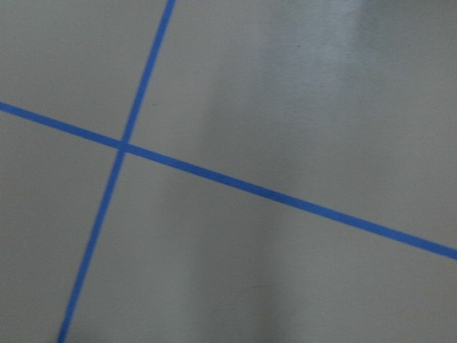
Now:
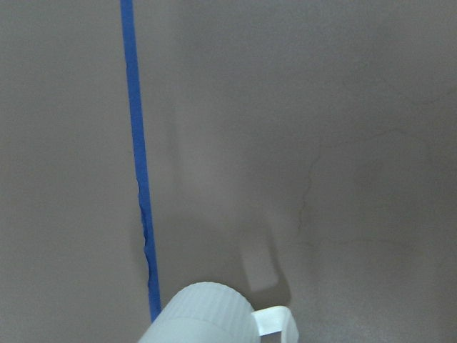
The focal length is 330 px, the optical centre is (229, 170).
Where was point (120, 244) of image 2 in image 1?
out of view
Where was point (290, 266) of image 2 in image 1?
out of view
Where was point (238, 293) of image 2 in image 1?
out of view
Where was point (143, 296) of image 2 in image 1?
out of view
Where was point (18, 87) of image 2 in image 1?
[6, 213]
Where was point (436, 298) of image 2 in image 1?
out of view
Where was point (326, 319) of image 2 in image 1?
out of view
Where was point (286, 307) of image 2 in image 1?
out of view
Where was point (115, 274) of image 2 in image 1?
out of view
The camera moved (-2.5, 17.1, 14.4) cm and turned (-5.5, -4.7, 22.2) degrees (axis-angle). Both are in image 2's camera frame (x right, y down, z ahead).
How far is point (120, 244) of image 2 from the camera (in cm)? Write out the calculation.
Same point in image 1: out of view, so can't triangulate
Estimated depth ≈ 26.8 cm
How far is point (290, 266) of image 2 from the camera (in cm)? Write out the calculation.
Same point in image 1: out of view, so can't triangulate
Estimated depth ≈ 24.4 cm
